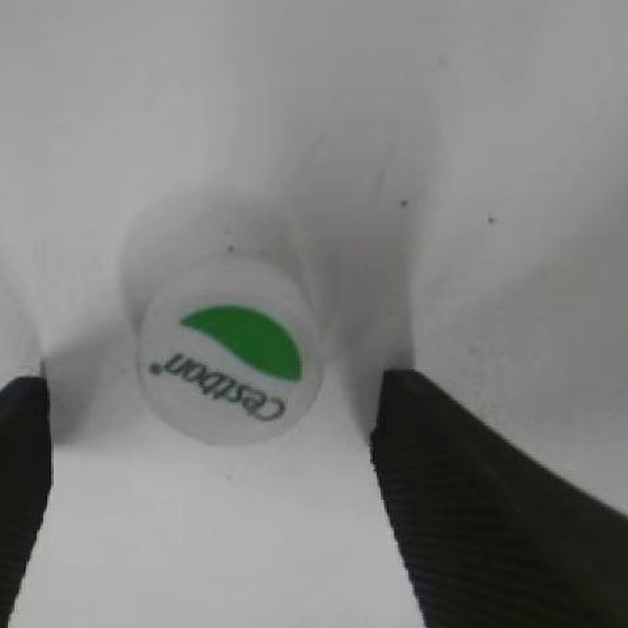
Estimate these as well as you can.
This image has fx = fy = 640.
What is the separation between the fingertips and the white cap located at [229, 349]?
Approx. 36 millimeters

